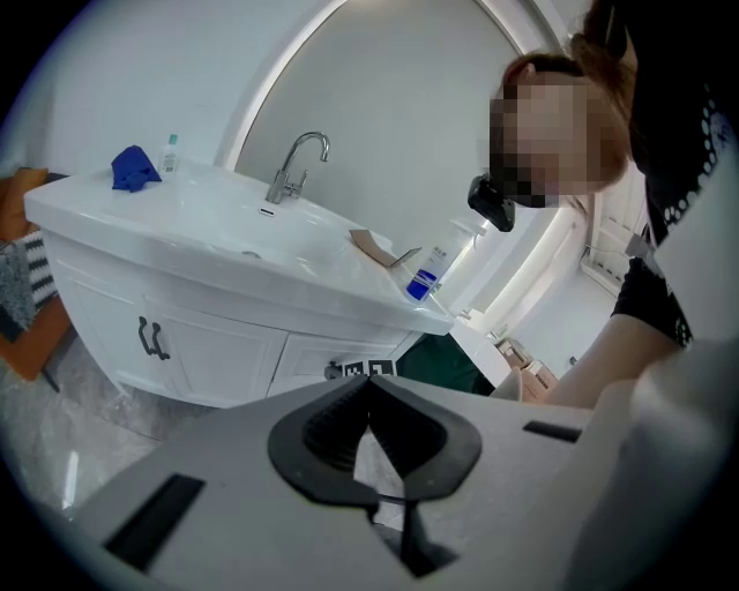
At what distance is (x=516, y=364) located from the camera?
2.047 meters

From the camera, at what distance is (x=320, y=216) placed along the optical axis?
0.600 m

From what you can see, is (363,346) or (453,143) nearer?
(363,346)

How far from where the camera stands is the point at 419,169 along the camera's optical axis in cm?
77.6

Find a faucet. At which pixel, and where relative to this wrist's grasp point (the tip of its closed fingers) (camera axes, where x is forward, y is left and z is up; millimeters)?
[277, 185], offset (354, 284, 391)

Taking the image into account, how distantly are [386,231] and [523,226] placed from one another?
1.159m

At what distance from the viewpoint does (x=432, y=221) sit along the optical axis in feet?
3.283

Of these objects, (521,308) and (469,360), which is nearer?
(469,360)

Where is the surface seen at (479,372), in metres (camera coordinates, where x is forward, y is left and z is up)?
(0.615, -0.474, -0.332)

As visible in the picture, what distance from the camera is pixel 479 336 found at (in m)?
1.349

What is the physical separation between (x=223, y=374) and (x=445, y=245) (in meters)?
0.654

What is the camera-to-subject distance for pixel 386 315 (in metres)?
0.320

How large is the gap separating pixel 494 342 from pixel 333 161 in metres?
3.178

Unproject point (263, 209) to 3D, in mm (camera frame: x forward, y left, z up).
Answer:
(459, 310, 253)

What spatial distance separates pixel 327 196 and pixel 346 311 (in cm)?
67.6

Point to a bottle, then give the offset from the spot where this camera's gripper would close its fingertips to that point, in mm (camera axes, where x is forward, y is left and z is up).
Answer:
[426, 278], offset (302, -140, 87)

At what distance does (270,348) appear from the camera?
0.351m

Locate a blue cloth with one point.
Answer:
[133, 167]

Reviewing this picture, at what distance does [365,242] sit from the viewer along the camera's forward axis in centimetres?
62.7

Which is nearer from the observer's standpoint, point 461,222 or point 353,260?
point 461,222
